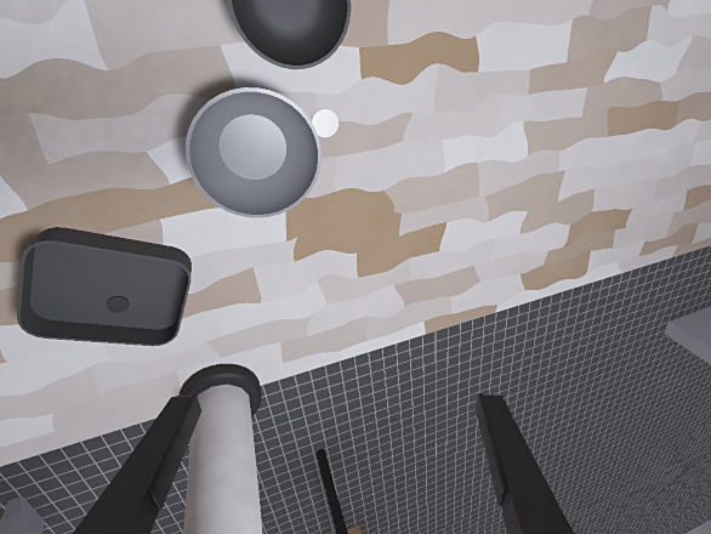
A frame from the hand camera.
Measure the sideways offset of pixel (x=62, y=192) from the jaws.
9.7 inches to the left.
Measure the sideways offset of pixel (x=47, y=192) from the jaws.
10.1 inches to the left.
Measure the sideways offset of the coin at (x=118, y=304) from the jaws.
9.3 inches to the left.
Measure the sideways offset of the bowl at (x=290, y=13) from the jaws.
2.2 inches to the left.
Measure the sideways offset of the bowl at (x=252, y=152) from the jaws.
3.9 inches to the left.
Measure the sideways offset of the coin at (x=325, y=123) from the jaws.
1.4 inches to the left.
